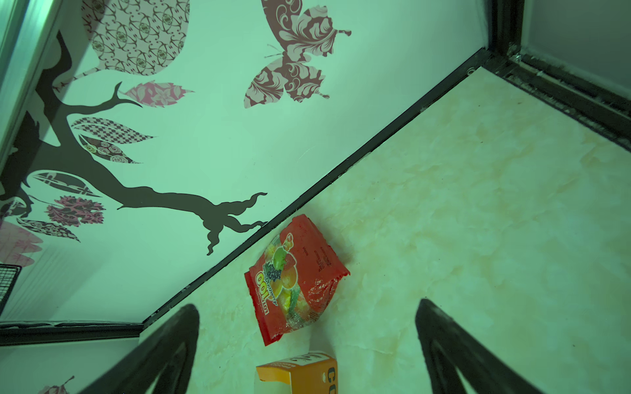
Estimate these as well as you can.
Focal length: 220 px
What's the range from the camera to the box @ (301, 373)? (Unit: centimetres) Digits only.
25.4

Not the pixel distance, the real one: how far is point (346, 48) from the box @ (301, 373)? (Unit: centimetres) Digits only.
41.4

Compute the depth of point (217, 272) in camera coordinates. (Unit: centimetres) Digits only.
61.7

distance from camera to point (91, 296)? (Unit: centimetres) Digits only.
59.7

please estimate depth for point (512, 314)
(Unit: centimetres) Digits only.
23.2

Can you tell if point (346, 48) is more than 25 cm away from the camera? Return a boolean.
true

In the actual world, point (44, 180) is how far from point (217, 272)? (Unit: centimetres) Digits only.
39.2

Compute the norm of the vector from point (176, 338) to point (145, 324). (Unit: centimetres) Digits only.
92.6

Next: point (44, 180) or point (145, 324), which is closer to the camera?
point (44, 180)

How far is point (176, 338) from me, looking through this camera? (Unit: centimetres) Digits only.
7.9

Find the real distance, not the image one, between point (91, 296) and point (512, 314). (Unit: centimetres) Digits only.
89.0

